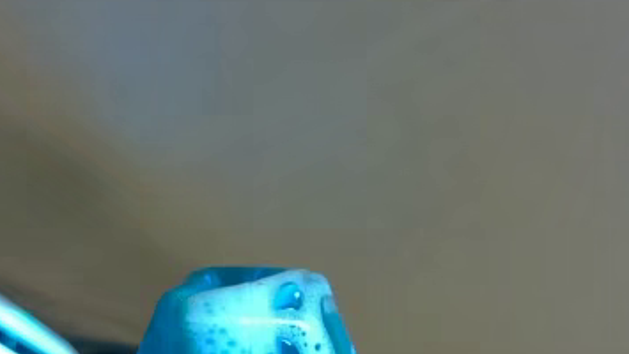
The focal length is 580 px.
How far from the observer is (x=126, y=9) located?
0.182 metres

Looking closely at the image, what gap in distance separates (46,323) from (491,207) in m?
0.237

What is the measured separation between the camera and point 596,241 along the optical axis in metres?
0.272

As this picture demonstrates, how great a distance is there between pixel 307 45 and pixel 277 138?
0.041 metres

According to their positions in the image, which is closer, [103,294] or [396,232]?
[396,232]

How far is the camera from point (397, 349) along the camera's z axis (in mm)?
332

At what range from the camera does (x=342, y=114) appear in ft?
0.708

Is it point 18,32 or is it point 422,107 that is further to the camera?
point 422,107

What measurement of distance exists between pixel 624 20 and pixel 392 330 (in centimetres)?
18.8

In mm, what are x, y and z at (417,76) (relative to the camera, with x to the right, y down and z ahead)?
(35, -34, 207)

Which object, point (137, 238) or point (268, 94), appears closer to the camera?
point (268, 94)

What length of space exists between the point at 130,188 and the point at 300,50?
95 mm

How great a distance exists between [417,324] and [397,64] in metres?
0.165

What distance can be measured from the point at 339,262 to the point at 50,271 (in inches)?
5.60

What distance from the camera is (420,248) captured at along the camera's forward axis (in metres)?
0.271

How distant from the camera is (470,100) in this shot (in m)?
0.215

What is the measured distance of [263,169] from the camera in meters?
0.232

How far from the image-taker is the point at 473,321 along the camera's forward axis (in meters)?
0.314

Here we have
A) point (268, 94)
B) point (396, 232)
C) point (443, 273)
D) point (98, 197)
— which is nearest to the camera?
point (268, 94)

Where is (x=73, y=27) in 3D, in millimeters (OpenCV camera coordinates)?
(-80, -50, 185)

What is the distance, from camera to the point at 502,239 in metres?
0.268

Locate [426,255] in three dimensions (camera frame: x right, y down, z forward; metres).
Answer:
(0.051, 0.037, 0.274)

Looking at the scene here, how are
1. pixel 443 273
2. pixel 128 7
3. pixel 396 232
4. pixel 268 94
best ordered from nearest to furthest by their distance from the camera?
pixel 128 7 < pixel 268 94 < pixel 396 232 < pixel 443 273
